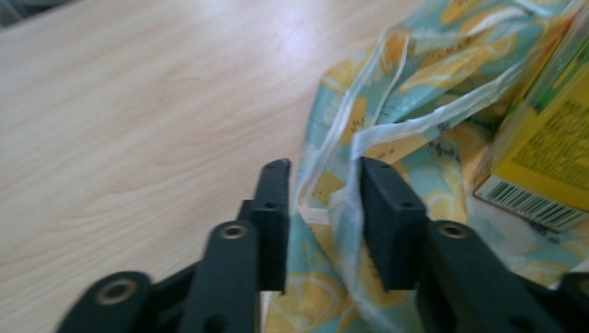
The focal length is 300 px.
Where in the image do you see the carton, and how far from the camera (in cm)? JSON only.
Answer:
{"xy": [549, 154], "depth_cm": 11.1}

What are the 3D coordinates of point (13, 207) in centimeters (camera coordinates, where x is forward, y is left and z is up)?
(17.6, 16.5, -2.4)

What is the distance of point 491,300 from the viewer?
50 millimetres

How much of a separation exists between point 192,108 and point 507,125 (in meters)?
0.184

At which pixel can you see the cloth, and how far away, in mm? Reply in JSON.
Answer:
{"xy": [418, 77], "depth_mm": 153}

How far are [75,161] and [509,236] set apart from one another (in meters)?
0.247

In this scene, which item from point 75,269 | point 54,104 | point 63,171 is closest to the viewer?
point 75,269

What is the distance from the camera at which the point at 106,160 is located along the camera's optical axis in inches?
7.41

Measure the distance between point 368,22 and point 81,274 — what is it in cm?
25.3

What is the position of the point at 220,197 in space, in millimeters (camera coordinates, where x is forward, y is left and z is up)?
(167, 41, -17)

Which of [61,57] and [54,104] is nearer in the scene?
[54,104]

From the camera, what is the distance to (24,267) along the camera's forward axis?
0.511 ft

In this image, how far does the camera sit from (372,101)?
15.2cm

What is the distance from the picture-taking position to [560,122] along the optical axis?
100 mm

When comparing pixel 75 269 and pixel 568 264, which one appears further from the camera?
pixel 75 269

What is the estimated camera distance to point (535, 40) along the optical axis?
137 mm

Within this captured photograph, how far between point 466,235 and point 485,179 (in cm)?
8.9

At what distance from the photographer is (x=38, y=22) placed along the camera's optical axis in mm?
281

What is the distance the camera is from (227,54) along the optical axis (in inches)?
9.15
